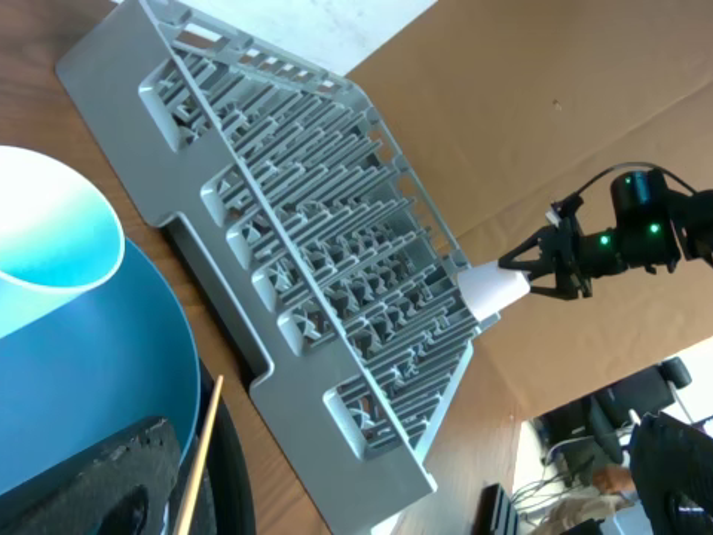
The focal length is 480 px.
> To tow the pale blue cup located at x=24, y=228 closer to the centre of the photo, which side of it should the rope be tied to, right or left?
right
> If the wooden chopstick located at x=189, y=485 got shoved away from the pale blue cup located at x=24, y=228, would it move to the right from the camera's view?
yes
